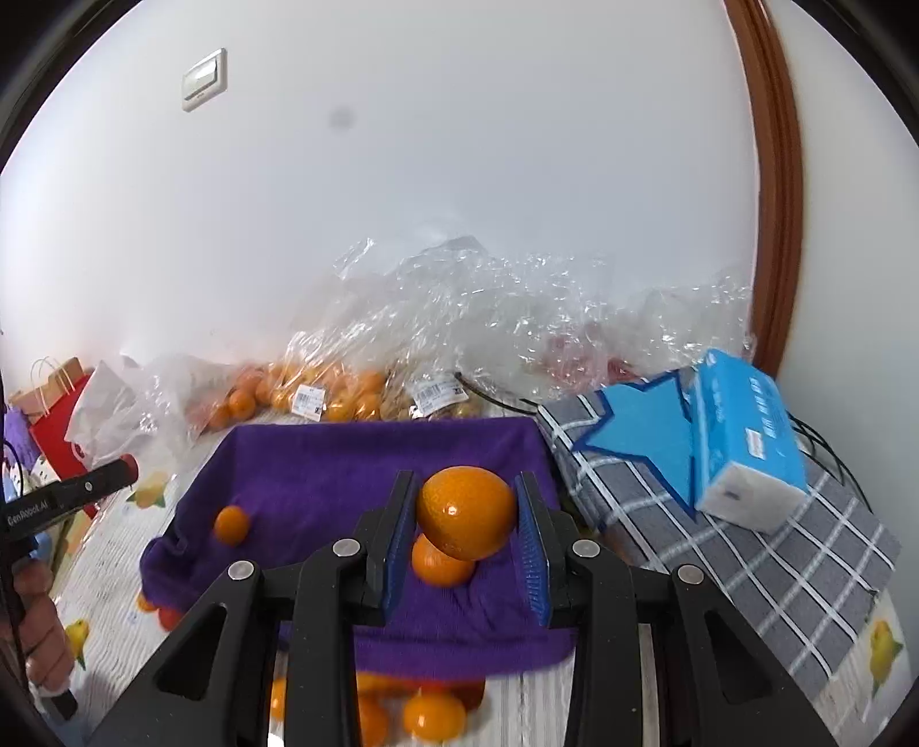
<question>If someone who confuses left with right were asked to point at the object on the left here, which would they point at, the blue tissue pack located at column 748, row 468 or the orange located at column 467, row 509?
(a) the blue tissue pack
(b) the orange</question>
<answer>(a)</answer>
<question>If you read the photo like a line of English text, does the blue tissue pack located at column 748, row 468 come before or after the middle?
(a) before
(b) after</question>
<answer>(b)</answer>
